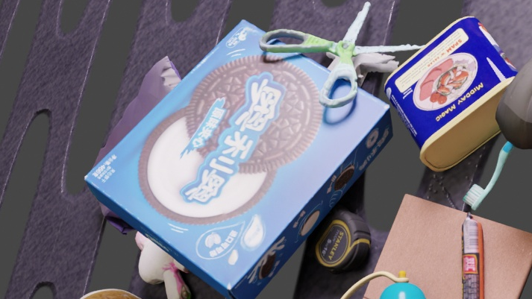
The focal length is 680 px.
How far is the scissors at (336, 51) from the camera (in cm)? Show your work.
Edges: (259, 41), (420, 47)
Actual size across the line of sight ≈ 16.0 cm
Apparent size = √((420 - 259)² + (47 - 41)²) = 161 px
Depth = focal length · actual size / apparent size = 680 · 16.0 / 161 = 67.6 cm
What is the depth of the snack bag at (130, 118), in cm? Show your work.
Edges: (166, 56), (110, 224)
Actual size across the line of sight ≈ 21.2 cm
Apparent size = √((166 - 110)² + (224 - 56)²) = 177 px
Depth = focal length · actual size / apparent size = 680 · 21.2 / 177 = 81.4 cm
